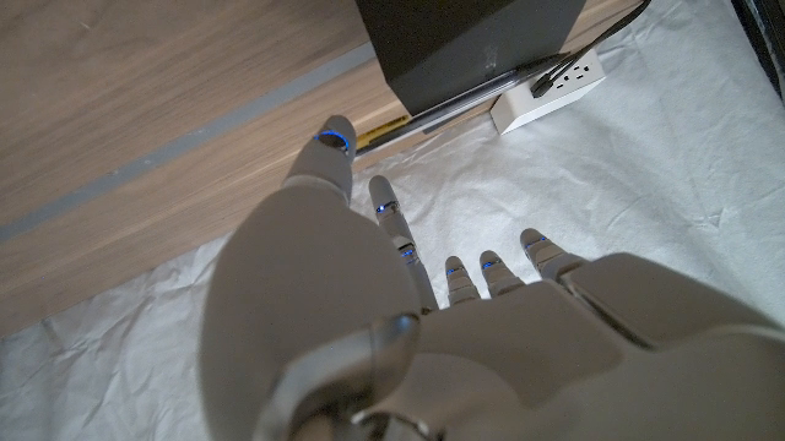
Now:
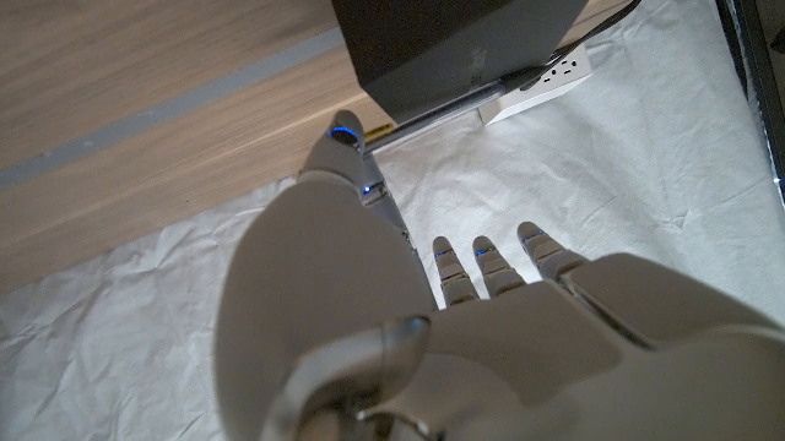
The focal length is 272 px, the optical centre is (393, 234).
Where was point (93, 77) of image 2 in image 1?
[159, 101]
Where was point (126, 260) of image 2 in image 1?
[167, 277]
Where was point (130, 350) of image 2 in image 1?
[168, 363]
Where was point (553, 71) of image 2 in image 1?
[566, 77]
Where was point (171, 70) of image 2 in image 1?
[220, 92]
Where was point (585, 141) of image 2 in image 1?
[604, 143]
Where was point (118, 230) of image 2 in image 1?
[162, 248]
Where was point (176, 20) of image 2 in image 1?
[228, 48]
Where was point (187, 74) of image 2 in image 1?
[232, 95]
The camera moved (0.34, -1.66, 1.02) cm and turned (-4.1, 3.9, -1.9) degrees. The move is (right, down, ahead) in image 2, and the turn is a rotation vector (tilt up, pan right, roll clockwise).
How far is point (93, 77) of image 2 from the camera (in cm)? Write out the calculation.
Same point in image 1: (159, 101)
Lens distortion: small, but non-square pixels can throw off triangulation
Depth by eye ≈ 14.1 cm
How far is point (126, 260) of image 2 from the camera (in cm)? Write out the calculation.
Same point in image 1: (167, 277)
Lens distortion: small
Corrected for the turn = (167, 277) rotated by (4.1, -3.9, 1.9) degrees = (135, 251)
Parallax in x = 135 - 126 = 9 px, too small to triangulate
Depth by eye ≈ 45.6 cm
